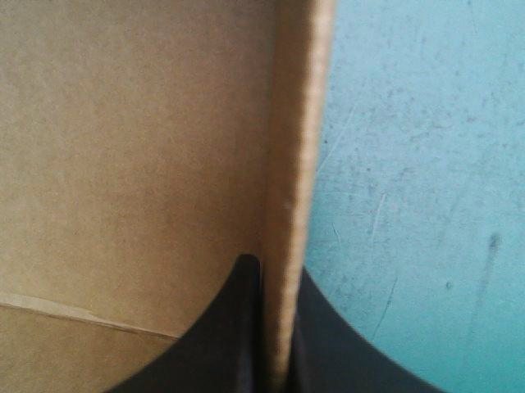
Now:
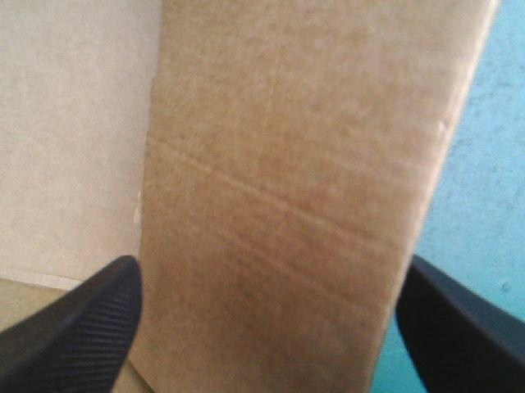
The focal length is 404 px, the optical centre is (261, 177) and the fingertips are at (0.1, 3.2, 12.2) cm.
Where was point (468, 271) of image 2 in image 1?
[419, 272]
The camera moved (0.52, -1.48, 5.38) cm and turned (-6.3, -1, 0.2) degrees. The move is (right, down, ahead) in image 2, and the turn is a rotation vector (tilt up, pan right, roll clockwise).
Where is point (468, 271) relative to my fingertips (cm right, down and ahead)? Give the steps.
Match in image 1: (419, 272)
Lens distortion: small
With the camera's turn undone = (419, 272) rotated by (6.3, 1, -0.2) degrees = (424, 226)
Shift in y = 226 − 271 = -45 px
Pixels from centre = 226 − 177 = 49 px
Depth = (focal length × move down − pixels from centre × move ahead) ÷ shift = (404 × (-1.48) − 49 × 5.38) ÷ (-45) = (-597.92 − 263.62) ÷ (-45) = -861.54 ÷ (-45) = 19.1 cm
Right of the camera ≈ 9.6 cm
Down from the camera ≈ 4.4 cm
From the fingertips = (right, down, depth) − fingertips = (9.6, 4.4, 19.1) − (0.1, 3.2, 12.2) = (9.5, 1.2, 6.9) cm
Between the fingers? no
